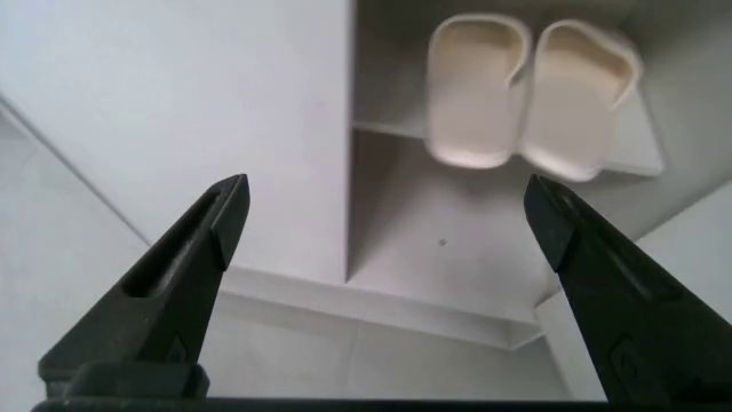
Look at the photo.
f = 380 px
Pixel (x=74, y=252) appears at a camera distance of 606 millimetres.
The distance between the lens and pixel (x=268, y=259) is 479 millimetres.
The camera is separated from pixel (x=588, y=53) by 333 millimetres.
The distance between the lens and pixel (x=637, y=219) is 335 millimetres.
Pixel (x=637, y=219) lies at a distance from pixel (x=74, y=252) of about 770 millimetres.
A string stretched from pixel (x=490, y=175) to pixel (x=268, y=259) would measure 334 millimetres.
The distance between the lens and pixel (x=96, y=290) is 571 millimetres.
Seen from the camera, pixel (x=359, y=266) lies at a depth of 489 millimetres.
